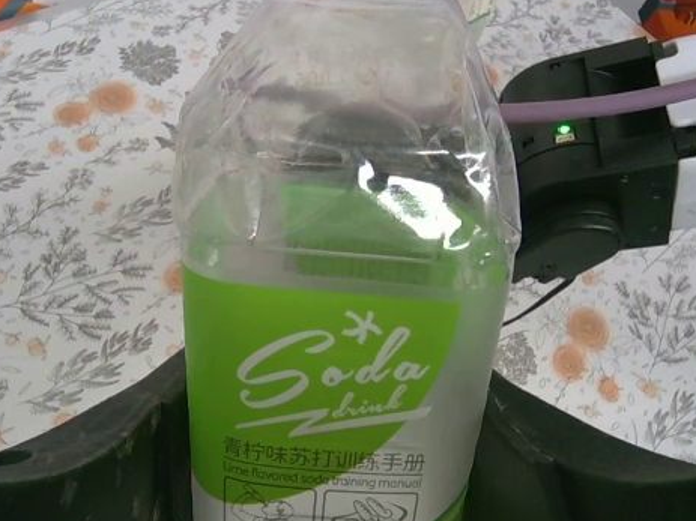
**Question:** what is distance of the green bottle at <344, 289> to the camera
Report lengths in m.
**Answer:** around 0.081 metres

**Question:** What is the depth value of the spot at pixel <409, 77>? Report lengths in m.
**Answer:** around 0.089 metres

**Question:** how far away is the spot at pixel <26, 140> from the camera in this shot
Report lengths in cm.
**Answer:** around 51.3 centimetres

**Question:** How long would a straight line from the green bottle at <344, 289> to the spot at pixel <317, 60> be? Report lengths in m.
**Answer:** around 0.035 metres

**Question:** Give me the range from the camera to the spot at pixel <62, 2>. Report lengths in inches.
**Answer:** around 24.1 inches

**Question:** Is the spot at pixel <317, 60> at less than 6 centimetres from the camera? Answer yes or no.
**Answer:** no

